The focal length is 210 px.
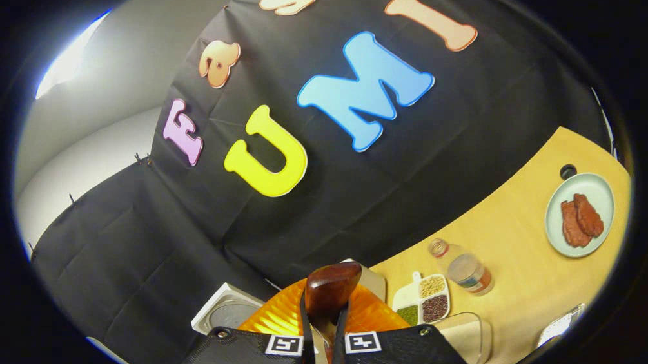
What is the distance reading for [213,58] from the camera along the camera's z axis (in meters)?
0.608

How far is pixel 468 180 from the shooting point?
516 mm

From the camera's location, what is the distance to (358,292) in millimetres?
107

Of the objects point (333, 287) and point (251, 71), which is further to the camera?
point (251, 71)

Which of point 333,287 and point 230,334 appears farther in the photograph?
point 333,287

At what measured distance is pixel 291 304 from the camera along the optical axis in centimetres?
9.5

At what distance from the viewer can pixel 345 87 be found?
537mm

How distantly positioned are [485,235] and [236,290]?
0.638m

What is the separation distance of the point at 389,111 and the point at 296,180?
38.9 cm

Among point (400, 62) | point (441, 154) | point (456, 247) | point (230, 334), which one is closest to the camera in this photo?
point (230, 334)

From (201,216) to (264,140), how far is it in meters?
0.517

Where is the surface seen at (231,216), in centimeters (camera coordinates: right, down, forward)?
(-40.3, 17.0, 83.0)

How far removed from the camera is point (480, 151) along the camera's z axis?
47.1 cm

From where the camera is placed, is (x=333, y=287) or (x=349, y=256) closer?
(x=333, y=287)

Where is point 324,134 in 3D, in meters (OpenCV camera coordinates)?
(0.002, -0.164, 0.614)

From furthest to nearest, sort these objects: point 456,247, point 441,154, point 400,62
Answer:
point 441,154 > point 400,62 > point 456,247

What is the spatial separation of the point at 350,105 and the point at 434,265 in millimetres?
557

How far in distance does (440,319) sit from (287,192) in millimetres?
640

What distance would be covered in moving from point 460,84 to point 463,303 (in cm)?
61.5

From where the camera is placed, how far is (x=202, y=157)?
793mm

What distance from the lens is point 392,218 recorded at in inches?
25.45

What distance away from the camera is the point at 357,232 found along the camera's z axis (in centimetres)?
70.5

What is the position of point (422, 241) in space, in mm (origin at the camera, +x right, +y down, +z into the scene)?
(311, 211, 574)
